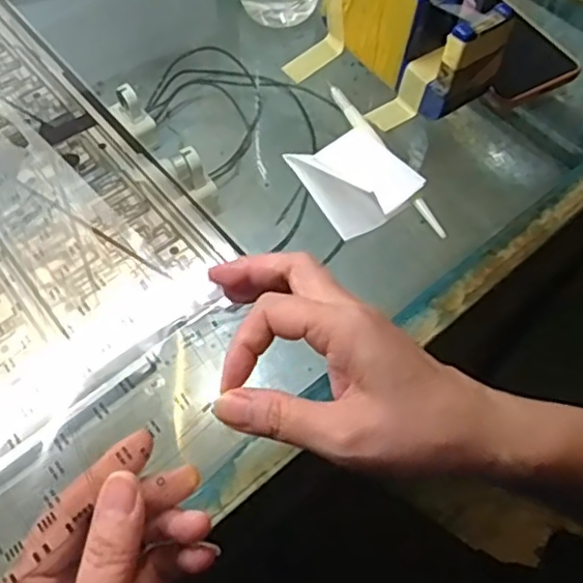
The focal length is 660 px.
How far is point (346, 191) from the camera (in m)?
0.401
